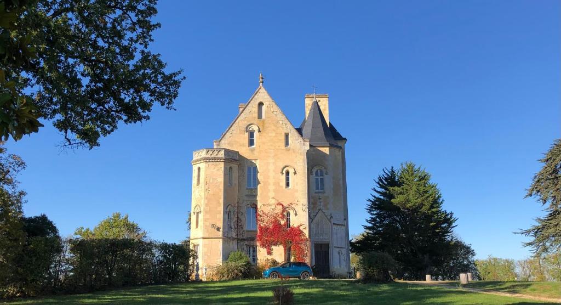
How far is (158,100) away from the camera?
15.8 m

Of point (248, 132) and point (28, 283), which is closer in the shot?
point (28, 283)

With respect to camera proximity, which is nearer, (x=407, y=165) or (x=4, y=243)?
(x=4, y=243)

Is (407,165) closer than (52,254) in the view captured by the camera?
No

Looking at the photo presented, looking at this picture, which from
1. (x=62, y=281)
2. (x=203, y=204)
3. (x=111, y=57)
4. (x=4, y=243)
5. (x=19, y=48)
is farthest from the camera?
(x=203, y=204)

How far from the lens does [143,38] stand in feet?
50.9

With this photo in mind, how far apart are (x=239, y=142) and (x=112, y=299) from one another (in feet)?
64.3

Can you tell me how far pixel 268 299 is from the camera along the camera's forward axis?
15109 mm

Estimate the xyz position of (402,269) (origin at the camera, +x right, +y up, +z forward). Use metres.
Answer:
(11.26, -10.71, 39.62)

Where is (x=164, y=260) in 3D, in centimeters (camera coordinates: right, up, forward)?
(-696, -644, 2577)

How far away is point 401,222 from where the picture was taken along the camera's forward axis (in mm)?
40531

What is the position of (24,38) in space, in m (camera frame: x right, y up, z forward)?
(-2.69, 1.20, 4.53)

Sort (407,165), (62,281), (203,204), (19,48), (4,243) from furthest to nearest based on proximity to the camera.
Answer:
1. (407,165)
2. (203,204)
3. (62,281)
4. (4,243)
5. (19,48)

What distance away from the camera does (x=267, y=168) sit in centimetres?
3450

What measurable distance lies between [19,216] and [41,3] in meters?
10.3

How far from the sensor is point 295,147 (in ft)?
114

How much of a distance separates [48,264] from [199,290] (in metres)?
6.79

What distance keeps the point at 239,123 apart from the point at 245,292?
746 inches

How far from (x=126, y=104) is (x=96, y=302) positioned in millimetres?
7264

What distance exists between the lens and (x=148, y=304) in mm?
14633

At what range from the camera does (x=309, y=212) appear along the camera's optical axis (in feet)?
112

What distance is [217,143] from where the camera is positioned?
3478 centimetres

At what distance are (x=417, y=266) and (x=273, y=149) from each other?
56.4 feet
